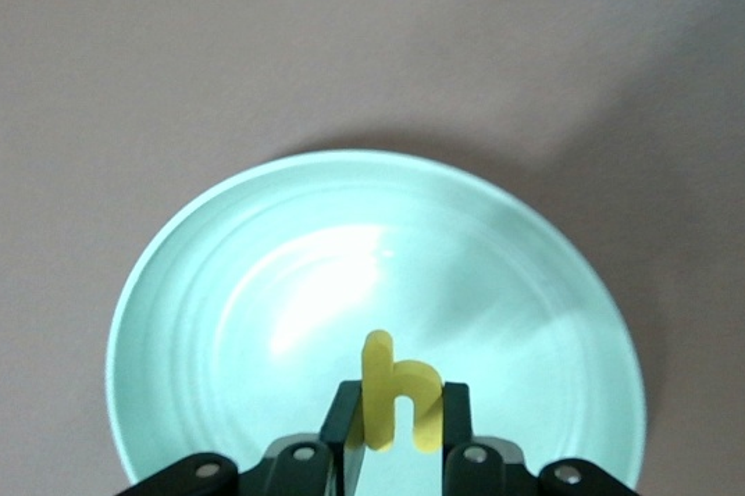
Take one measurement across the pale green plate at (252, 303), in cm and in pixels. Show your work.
Real size ≈ 17.9 cm
Edge pixels: (116, 314), (622, 320)
Apparent size = √((622 − 116)² + (320 − 314)²) = 506 px
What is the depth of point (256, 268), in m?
0.211
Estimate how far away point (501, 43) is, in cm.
19.1
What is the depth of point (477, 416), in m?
0.214
